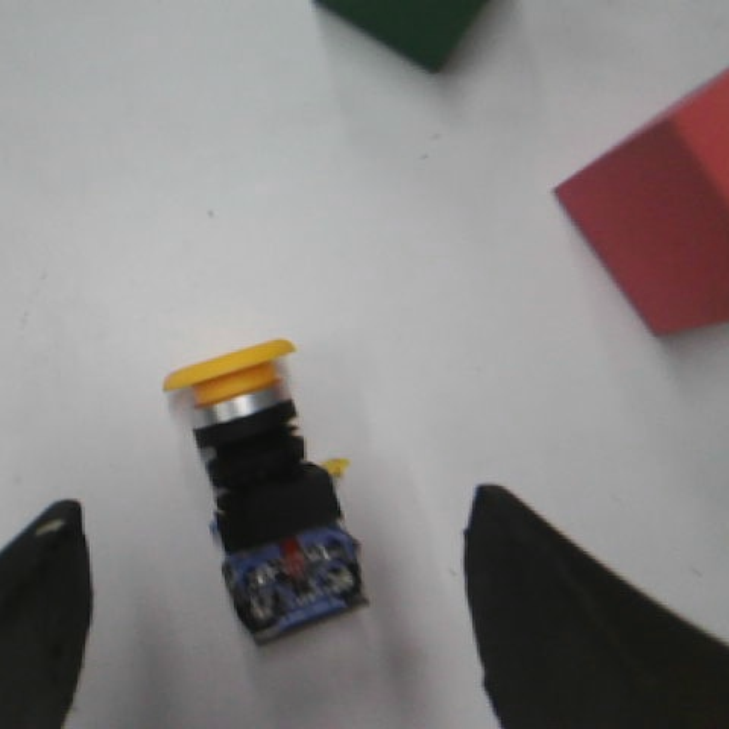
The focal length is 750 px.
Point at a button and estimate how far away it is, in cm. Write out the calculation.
Pixel: (263, 486)
Opposite edges: (233, 351), (317, 621)
Size in the image = √((317 − 233)² + (621 − 351)²) = 283 px
Physical size ≈ 7.6 cm
Depth = focal length × physical size ÷ size in the image = 750 × 7.6 ÷ 283 = 20.1 cm
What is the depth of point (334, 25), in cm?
24.3
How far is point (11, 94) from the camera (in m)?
0.23
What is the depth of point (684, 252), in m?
0.21
